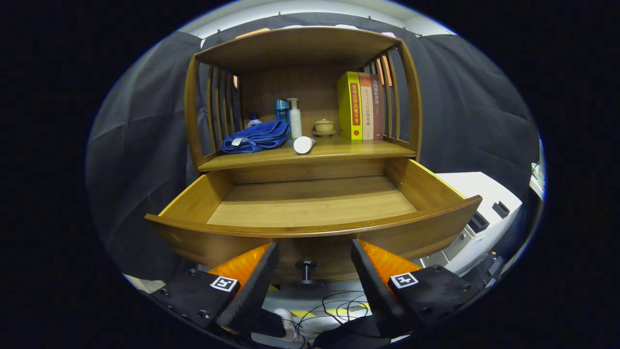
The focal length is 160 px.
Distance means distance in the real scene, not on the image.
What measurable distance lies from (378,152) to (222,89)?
611 millimetres

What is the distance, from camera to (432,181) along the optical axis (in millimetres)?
248

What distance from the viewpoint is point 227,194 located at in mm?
440

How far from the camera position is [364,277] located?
92 millimetres

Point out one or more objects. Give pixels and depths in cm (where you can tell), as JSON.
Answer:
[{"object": "small dark knob", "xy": [306, 268]}, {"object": "drawer", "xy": [193, 204]}, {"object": "white tube", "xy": [304, 144], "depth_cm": 33.7}, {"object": "wooden cabinet", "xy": [305, 97], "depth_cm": 57.4}, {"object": "blue cloth", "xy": [256, 136], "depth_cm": 40.0}, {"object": "white machine", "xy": [485, 213]}]

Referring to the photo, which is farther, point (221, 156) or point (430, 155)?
point (430, 155)

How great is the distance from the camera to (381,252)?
0.11 meters

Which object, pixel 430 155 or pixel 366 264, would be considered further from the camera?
pixel 430 155

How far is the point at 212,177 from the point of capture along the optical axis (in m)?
0.37

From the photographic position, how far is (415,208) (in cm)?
31.6

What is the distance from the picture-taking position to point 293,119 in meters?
0.57

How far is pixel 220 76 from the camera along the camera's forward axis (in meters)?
0.41

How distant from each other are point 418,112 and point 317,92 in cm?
43.8

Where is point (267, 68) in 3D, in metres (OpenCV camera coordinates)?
(-0.207, -0.563, 0.498)

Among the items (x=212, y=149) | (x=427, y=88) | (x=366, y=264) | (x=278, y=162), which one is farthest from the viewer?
(x=427, y=88)

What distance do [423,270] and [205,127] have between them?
0.60m

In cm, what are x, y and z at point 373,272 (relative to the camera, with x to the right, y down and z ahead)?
(3.9, 7.1, 8.4)

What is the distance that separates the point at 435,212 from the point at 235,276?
0.21m
